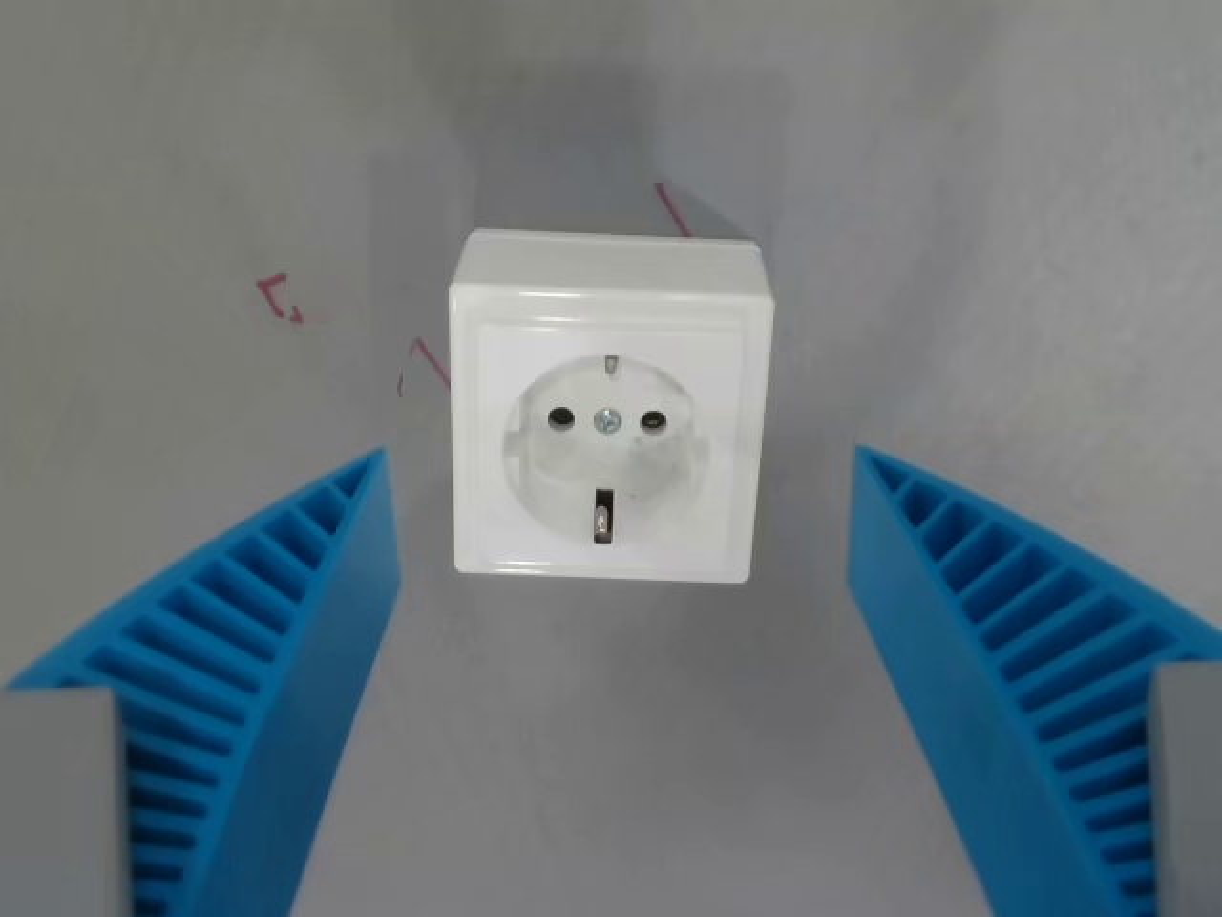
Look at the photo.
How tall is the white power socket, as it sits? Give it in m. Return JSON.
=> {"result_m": 0.050}
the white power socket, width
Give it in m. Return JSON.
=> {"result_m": 0.059}
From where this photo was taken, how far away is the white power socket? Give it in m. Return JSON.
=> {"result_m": 0.231}
